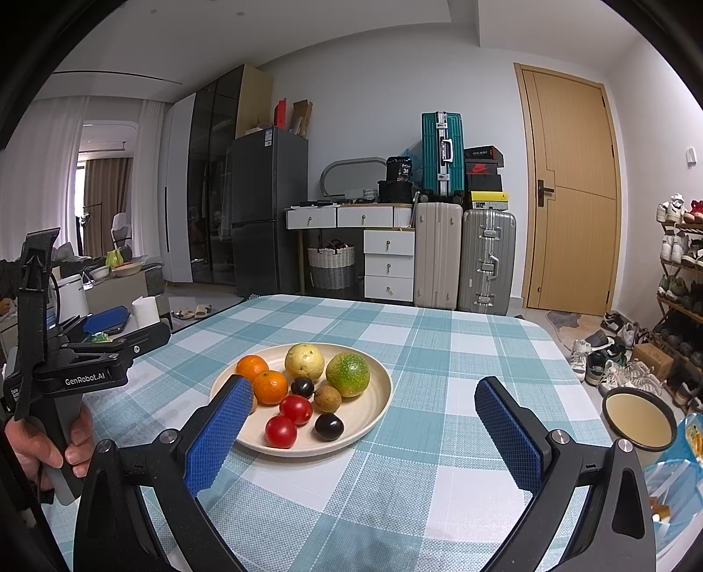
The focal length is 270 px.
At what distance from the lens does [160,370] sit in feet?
1.029

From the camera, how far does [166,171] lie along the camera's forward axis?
225.6 centimetres

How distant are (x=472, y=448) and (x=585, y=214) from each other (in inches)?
91.71

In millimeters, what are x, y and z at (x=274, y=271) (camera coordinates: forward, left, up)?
(2034, 704, 260)

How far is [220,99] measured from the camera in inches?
72.17

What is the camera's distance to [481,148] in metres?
1.501

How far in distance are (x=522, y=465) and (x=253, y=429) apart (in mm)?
239

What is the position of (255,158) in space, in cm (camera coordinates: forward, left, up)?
(181.8, 87.8, 117.6)

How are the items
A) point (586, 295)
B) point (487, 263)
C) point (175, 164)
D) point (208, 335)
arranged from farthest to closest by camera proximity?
point (175, 164), point (586, 295), point (487, 263), point (208, 335)

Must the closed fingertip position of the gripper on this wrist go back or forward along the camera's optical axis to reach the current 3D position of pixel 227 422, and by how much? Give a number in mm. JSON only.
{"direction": "back", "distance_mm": 48}

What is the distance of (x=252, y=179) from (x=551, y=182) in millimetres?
2404

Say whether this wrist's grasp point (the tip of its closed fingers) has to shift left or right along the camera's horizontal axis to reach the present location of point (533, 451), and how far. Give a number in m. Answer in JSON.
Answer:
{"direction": "right", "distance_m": 0.048}

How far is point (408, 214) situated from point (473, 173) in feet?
1.762

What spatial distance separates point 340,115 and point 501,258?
182.9cm

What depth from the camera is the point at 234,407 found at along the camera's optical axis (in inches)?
3.51

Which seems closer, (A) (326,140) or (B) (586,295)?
(B) (586,295)

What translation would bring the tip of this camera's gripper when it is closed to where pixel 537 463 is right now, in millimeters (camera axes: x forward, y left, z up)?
(-74, -48, -9)

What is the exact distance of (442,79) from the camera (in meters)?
1.607

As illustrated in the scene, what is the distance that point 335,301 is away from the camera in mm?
636

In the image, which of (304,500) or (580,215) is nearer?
(304,500)

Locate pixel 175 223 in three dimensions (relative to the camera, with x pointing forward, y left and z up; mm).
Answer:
(2401, 2135, 920)

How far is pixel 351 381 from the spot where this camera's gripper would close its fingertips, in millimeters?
144

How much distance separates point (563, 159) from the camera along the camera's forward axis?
1.488 meters

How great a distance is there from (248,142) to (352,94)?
101.5cm

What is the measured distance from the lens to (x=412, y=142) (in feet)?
6.173

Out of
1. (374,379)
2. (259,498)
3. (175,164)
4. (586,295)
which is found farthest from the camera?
(175,164)

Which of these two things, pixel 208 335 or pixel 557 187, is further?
pixel 557 187
